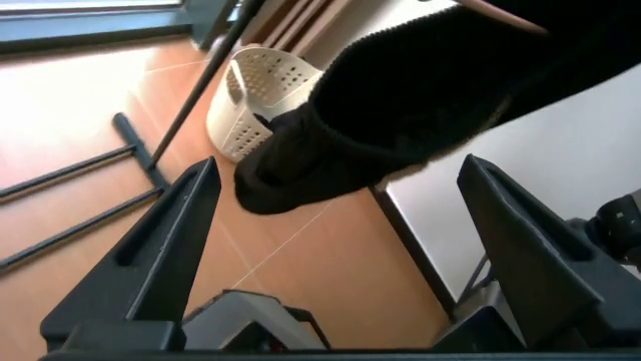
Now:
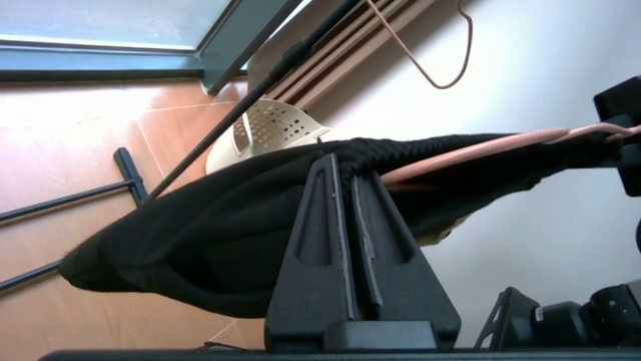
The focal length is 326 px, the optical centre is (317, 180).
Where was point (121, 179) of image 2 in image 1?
[123, 145]
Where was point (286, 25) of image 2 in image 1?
out of view
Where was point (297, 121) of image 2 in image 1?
[294, 69]
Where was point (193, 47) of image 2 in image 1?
[178, 1]
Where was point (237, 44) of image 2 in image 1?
out of view
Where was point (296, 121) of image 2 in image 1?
[293, 69]
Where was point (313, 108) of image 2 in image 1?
[311, 55]
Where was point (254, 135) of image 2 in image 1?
[252, 89]
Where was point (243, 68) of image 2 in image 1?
[231, 19]
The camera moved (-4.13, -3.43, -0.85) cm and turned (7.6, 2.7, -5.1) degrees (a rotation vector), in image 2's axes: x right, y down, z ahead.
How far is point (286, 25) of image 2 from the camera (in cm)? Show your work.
Same point in image 1: out of view, so can't triangulate
Depth by eye ≈ 129.1 cm
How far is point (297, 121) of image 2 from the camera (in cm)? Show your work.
Same point in image 1: (294, 69)
Lens distortion: small
Without the rotation = (294, 69) rotated by (-7.6, -2.7, 5.1) degrees = (287, 113)
Shift in x = 287 - 297 = -10 px
Pixels from centre = 287 - 317 = -30 px
Depth = (focal length × move right - pixels from centre × move ahead) / shift = (326 × (-4.13) - (-30) × (-0.85)) / (-10) = (-1346.38 - 25.5) / (-10) = -1371.88 / (-10) = 137.2 cm
